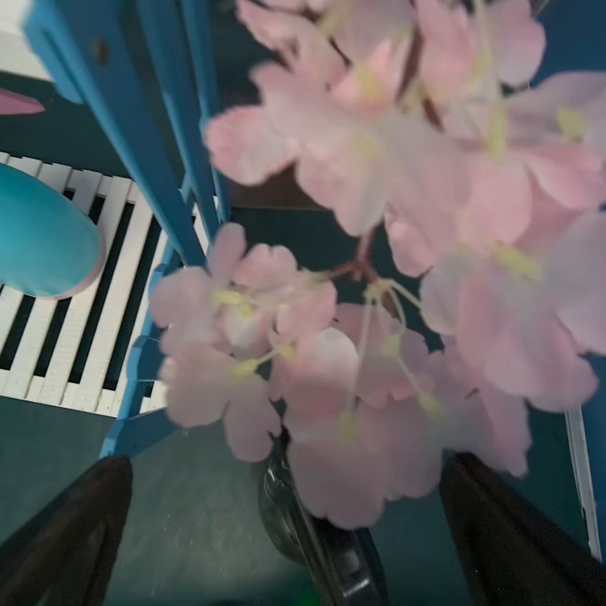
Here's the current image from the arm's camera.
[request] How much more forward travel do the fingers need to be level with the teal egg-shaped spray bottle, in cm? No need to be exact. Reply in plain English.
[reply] Roughly 17 cm.
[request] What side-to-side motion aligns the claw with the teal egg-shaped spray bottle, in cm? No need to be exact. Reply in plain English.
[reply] It comes to 19 cm left.
